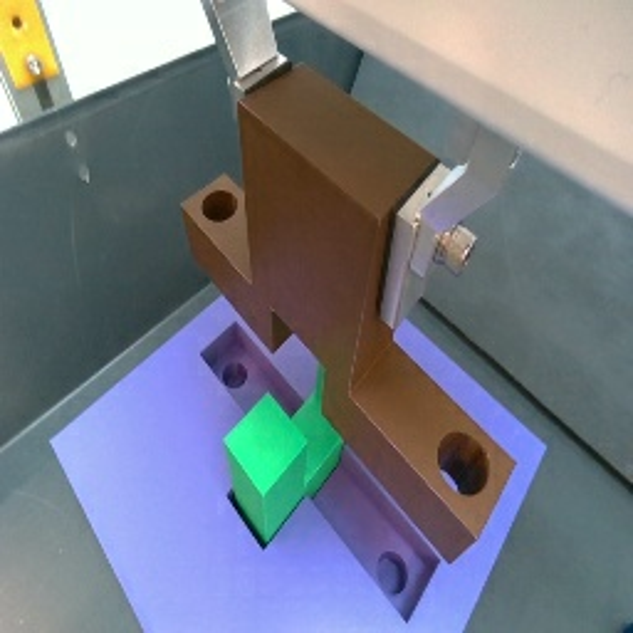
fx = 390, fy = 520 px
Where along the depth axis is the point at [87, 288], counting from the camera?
30.3 cm.
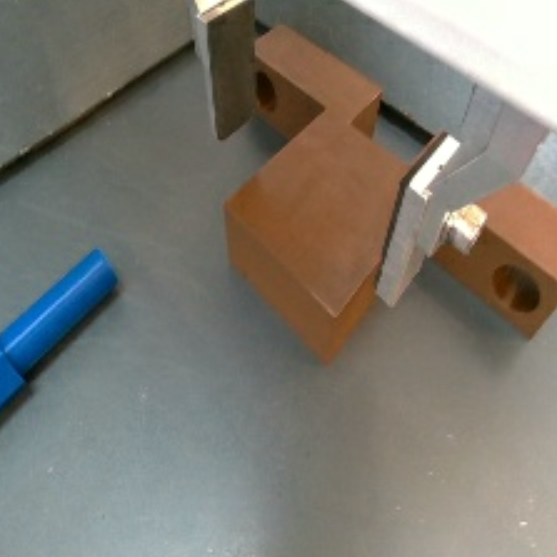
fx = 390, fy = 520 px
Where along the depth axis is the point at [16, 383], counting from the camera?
14.5 cm.
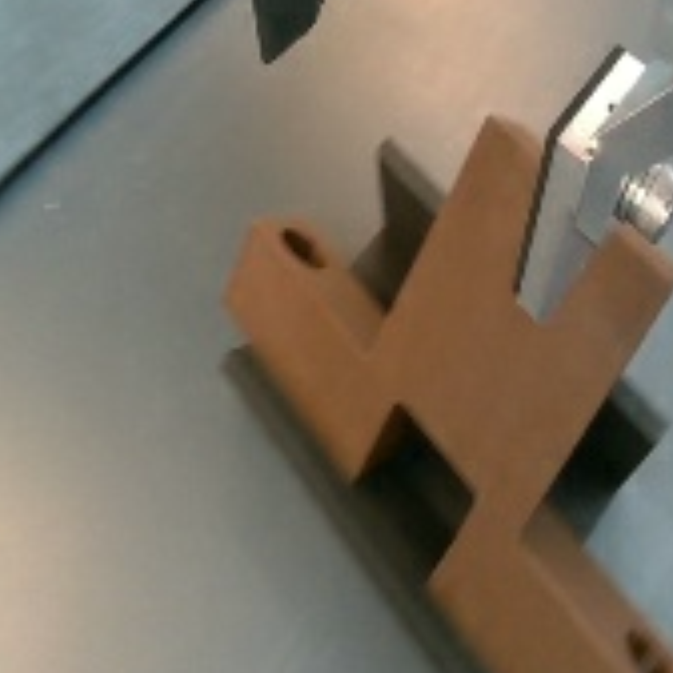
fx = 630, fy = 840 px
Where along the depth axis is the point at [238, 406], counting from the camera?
25.9 cm.
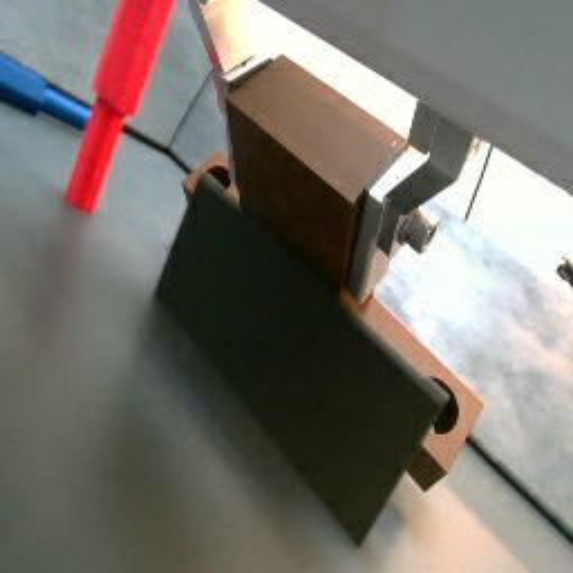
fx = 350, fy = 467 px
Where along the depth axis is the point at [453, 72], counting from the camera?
6.2 cm.
